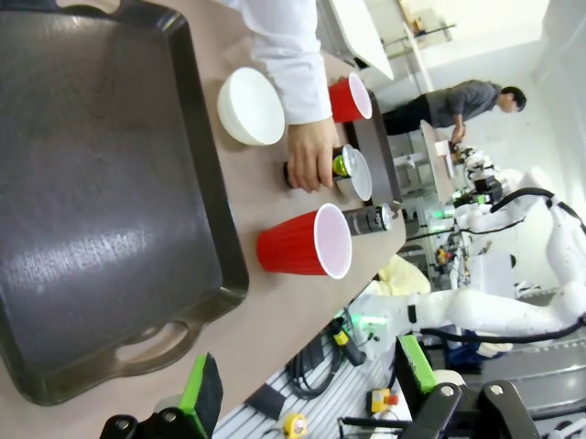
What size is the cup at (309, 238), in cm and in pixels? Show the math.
Real span ≈ 12.6 cm
Edge pixels: (261, 233), (351, 243)
Apparent span = √((351 - 261)² + (243 - 233)²) = 91 px
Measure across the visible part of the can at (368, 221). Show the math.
Real span ≈ 4.7 cm
Edge pixels: (366, 207), (371, 232)
Apparent span = √((371 - 366)² + (232 - 207)²) = 25 px
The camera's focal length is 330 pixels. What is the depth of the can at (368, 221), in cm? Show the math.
Depth = focal length × real span / apparent span = 330 × 4.7 / 25 = 62.0 cm
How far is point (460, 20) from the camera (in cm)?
345.1
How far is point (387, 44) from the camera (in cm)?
389.8
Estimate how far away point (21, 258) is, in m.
0.201
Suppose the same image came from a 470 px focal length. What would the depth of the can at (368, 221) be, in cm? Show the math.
Depth = focal length × real span / apparent span = 470 × 4.7 / 25 = 88.4 cm
